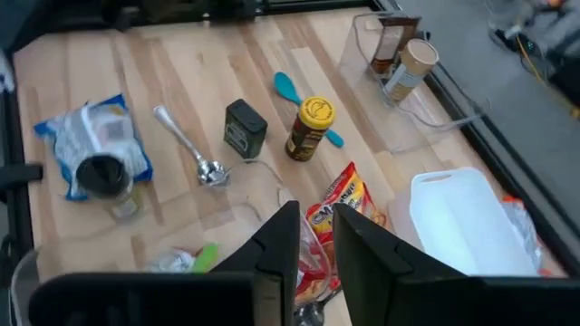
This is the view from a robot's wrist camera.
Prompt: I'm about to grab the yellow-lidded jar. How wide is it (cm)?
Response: 4.3

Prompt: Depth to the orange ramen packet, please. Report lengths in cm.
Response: 40.4

